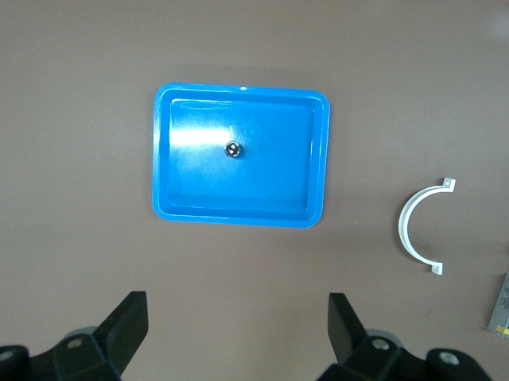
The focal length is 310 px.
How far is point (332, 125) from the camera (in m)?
0.615
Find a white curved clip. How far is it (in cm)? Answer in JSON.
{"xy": [448, 186], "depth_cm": 60.9}
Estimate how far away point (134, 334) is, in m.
0.135
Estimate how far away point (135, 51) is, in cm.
59.7
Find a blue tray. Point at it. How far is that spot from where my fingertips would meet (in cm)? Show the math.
Where the fingertips would meet: pixel (237, 310), depth ≈ 16.4 cm
Blue tray: pixel (241, 150), depth ≈ 61.9 cm
Forward = object depth - fingertip depth = 61.9 - 16.4 = 45.5 cm
Right of the fingertips ≈ -2.1 cm
Down from the fingertips ≈ -15.0 cm
Total distance = √(forward² + right² + down²) = √(45.5² + (-2.1)² + (-15.0)²) = 48.0 cm
